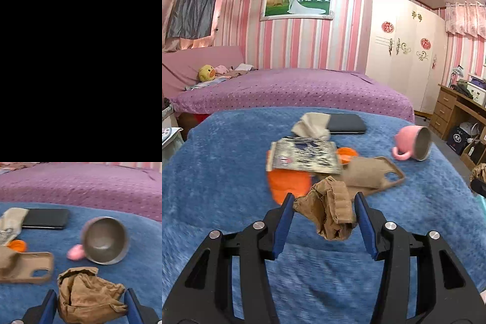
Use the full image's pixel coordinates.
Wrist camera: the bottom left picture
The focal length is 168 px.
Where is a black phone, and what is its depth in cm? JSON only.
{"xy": [45, 219], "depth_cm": 40.1}
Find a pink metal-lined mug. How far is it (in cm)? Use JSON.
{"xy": [102, 241], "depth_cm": 32.5}
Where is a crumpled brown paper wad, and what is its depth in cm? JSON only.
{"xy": [90, 301], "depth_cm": 11.0}
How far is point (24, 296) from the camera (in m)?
0.221
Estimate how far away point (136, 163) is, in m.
2.499
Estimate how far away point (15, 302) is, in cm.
21.0
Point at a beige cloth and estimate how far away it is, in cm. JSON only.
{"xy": [11, 219], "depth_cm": 37.2}
